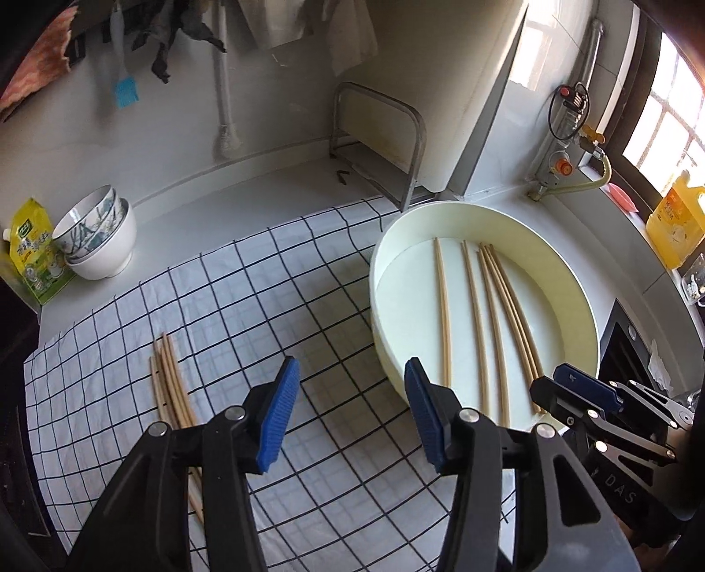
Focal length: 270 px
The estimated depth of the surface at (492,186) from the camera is 417 millimeters.
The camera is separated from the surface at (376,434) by 232 millimeters.
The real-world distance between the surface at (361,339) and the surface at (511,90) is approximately 390 millimeters.
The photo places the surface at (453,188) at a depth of 393 millimeters.
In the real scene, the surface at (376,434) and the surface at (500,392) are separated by 134 millimeters, point to point.
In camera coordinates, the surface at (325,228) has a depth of 337 millimeters.
